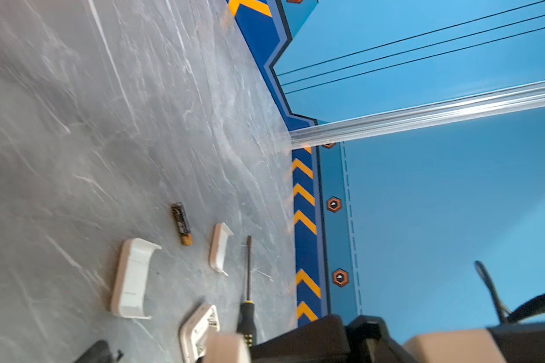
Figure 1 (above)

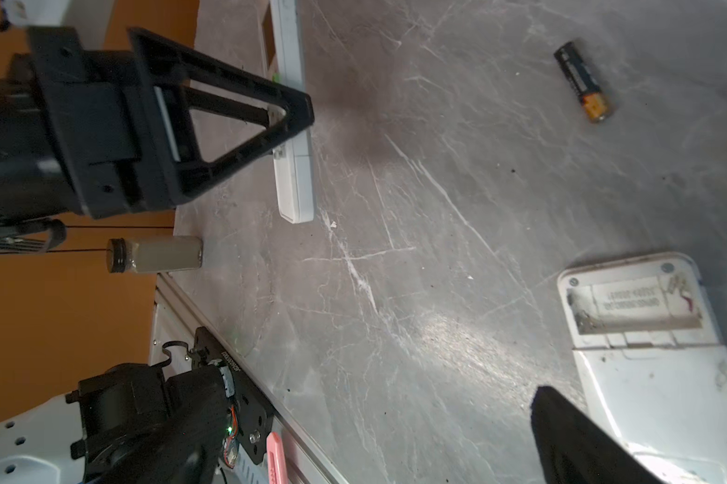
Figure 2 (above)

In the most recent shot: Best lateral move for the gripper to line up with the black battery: right.
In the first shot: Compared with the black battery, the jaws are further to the right in the image.
